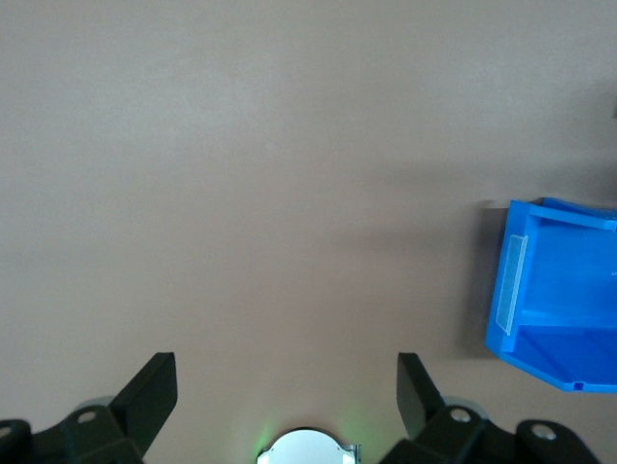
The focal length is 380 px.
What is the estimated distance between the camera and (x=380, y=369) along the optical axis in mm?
670

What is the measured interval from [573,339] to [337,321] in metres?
0.392

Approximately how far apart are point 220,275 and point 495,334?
0.463 metres

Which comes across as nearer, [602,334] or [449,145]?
[449,145]

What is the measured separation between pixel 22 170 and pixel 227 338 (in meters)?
0.429

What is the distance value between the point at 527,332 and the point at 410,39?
509mm

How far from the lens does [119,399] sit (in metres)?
0.116

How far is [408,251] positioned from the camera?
0.612 metres

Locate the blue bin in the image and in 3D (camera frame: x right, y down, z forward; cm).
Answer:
(555,301), at (41.8, 11.7, 62.8)

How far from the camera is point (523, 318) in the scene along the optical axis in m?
0.637

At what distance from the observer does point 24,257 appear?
63.8 cm

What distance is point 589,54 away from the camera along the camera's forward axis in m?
0.528

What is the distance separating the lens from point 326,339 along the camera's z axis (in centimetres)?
65.8

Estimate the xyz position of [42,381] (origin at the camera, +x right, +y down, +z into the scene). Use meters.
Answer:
(-0.499, 0.281, 0.701)

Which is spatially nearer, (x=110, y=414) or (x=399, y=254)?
(x=110, y=414)

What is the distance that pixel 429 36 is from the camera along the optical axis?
0.530 metres

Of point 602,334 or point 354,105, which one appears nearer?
point 354,105

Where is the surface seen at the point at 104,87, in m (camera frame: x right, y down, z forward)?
(-0.305, -0.217, 0.563)
